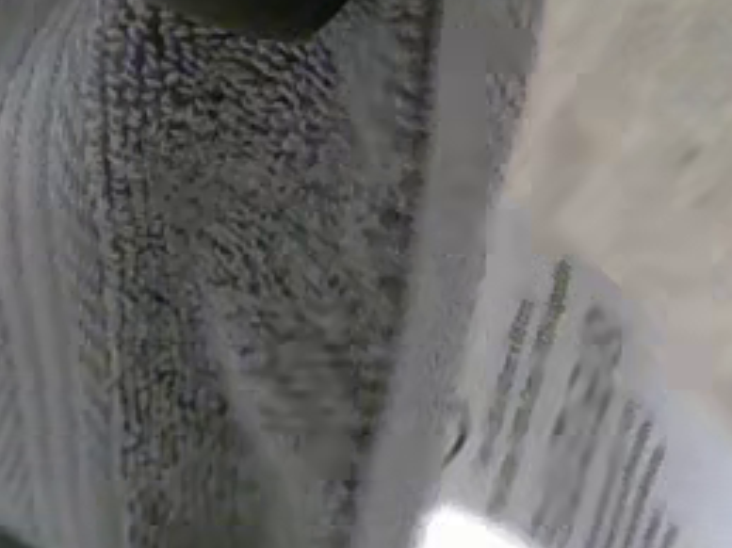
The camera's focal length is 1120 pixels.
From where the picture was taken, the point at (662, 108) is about 65.4 cm away.
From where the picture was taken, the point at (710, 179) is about 63.5 cm away.
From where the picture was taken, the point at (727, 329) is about 62.6 cm away.
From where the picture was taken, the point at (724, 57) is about 63.1 cm away.
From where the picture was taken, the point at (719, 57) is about 63.3 cm away.
